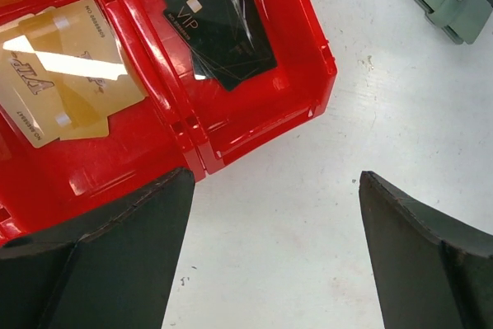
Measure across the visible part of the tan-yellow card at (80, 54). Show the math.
Real size ≈ 8.6 cm
Edge pixels: (55, 9), (112, 113)
Size in the image = √((112 - 55)² + (113 - 9)²) = 119 px
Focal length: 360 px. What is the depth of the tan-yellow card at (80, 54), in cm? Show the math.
Distance = focal length · real size / size in the image = 360 · 8.6 / 119 = 26.0 cm
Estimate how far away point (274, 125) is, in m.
0.307
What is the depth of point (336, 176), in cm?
38.4
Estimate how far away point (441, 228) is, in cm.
8.4
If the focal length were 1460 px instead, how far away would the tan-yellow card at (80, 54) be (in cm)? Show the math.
Distance = focal length · real size / size in the image = 1460 · 8.6 / 119 = 105.5 cm
